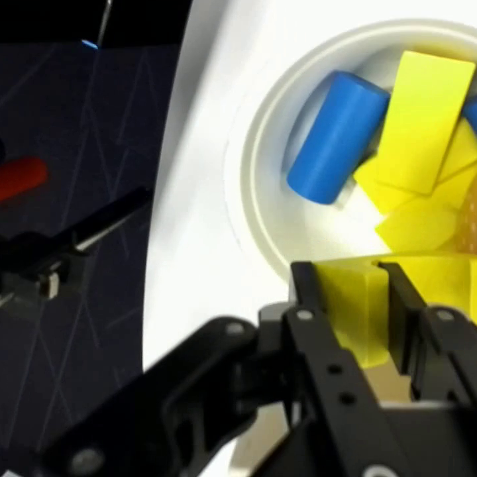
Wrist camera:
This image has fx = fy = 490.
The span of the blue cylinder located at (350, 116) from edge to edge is 28 mm.
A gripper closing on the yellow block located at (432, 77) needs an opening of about 30 mm.
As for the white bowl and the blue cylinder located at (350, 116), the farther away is the white bowl.
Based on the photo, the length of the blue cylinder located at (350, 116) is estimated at 64 mm.
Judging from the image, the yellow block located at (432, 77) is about 60 mm long.
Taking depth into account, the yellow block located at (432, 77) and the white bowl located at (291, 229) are 107 mm apart.
